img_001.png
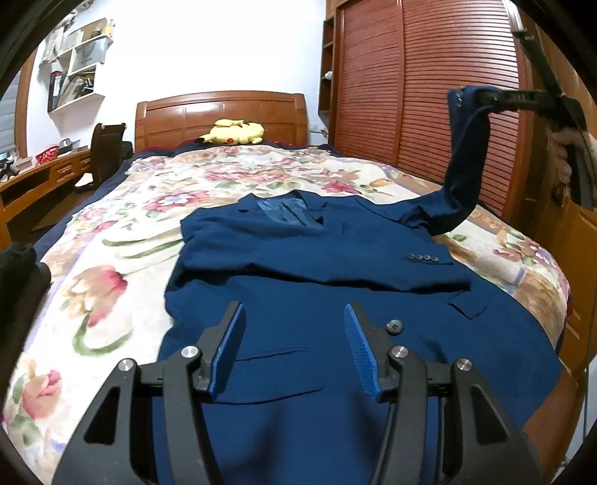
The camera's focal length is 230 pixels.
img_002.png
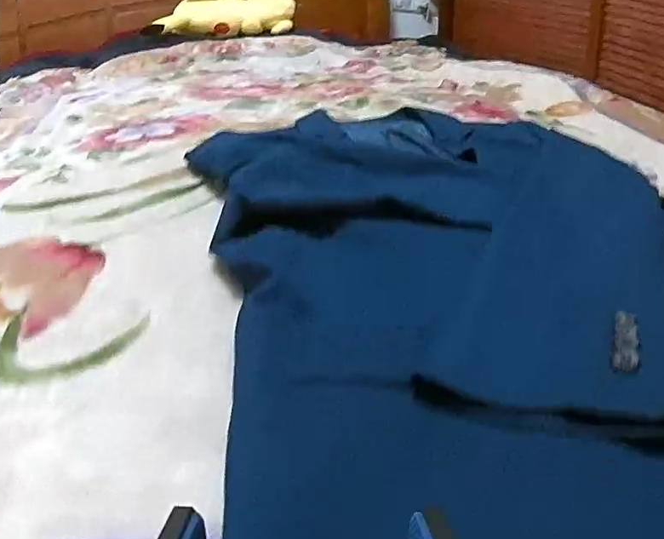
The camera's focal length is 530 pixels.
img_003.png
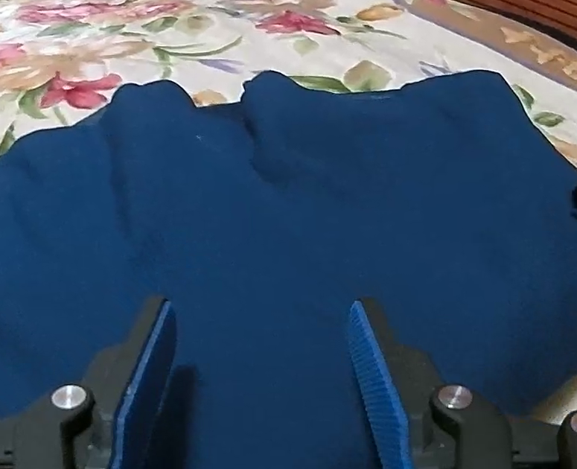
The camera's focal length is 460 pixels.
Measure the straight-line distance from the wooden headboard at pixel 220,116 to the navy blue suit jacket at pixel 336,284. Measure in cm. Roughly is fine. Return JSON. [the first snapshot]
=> {"result_cm": 177}
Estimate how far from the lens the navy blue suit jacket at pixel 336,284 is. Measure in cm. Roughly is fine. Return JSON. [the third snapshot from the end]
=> {"result_cm": 29}
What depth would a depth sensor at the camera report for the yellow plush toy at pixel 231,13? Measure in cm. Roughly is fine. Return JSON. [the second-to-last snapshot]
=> {"result_cm": 155}
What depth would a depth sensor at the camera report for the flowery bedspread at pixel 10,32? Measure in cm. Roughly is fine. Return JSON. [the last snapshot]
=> {"result_cm": 62}
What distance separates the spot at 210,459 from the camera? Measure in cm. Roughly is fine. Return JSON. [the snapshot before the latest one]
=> {"result_cm": 19}
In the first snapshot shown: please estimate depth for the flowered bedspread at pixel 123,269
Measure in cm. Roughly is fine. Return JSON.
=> {"result_cm": 30}
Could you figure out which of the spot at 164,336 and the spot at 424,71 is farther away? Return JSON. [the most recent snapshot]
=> {"result": "spot at 424,71"}
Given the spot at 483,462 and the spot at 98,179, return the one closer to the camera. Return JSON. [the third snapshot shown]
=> {"result": "spot at 483,462"}
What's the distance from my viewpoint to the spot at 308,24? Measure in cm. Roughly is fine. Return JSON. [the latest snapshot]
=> {"result_cm": 67}
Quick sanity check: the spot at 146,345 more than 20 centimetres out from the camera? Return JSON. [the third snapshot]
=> {"result": false}
